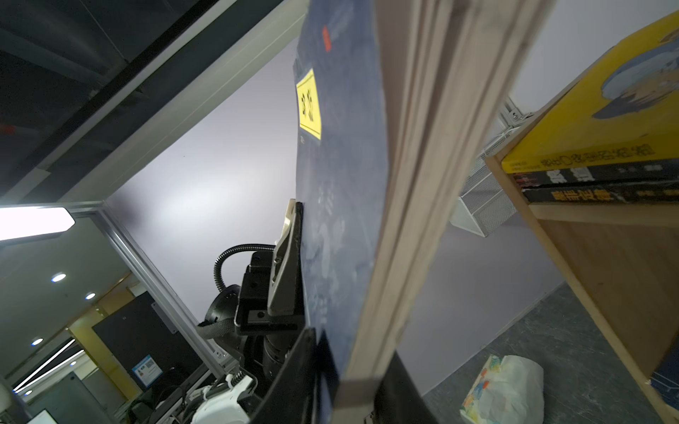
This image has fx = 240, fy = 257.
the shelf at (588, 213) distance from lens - 0.165 m
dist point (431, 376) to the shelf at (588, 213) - 0.666 m
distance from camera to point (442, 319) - 0.658 m
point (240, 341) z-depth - 0.260 m
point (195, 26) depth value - 1.620 m
